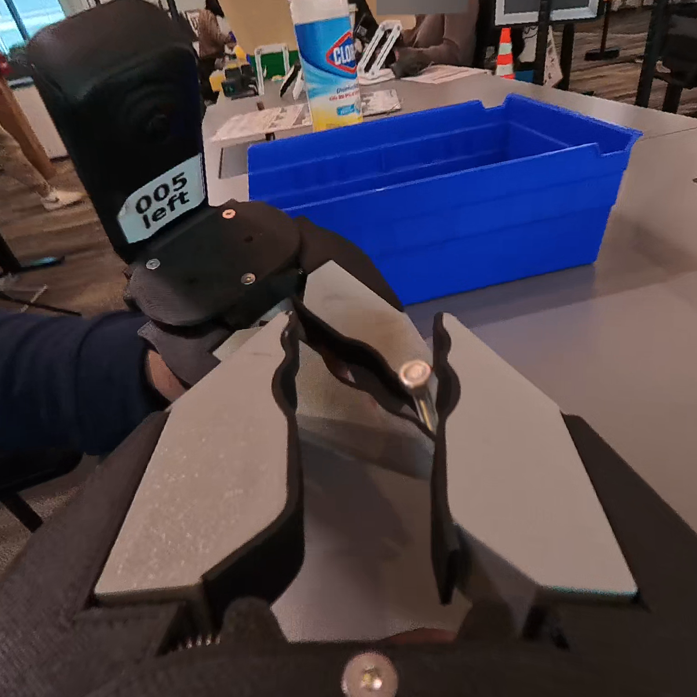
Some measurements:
1. What's the distance to pixel (199, 284) from the camera position? Use cm.
About 18.9 centimeters from the camera.
2. Looking at this photo, is pixel (512, 438) farther from the camera than pixel (391, 32)?
No
3. Say the depth of pixel (334, 330). Use cm.
Pixel (334, 330) sits about 17.7 centimeters away.
4. Which is nearer to the camera, would you say: pixel (313, 101) or pixel (461, 355)?
Looks like pixel (461, 355).
5. Judging from the image, how far is pixel (512, 438) from pixel (199, 284)? Use cm.
Best guess: 14.3 centimeters.
